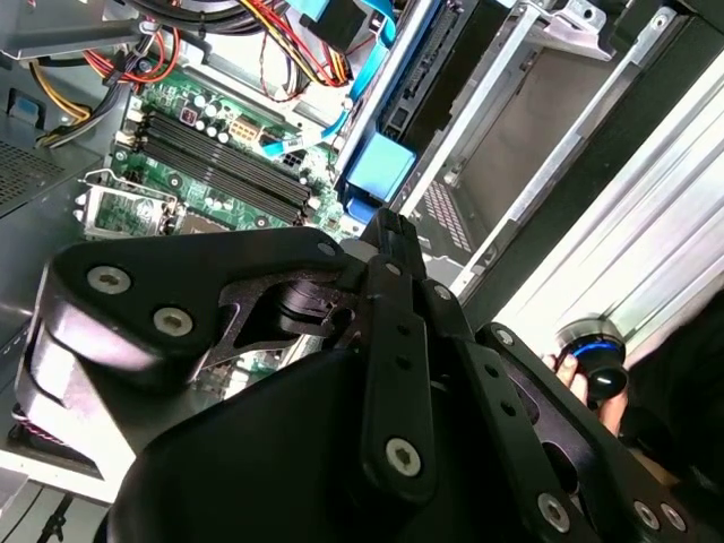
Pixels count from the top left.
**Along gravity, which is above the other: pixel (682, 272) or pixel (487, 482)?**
Pixel (487, 482).

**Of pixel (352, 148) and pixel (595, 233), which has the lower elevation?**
Pixel (595, 233).

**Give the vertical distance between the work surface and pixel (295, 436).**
307mm.

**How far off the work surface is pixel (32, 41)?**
130mm.

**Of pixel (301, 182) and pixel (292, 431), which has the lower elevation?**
Pixel (301, 182).

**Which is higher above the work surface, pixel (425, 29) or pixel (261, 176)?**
Pixel (425, 29).

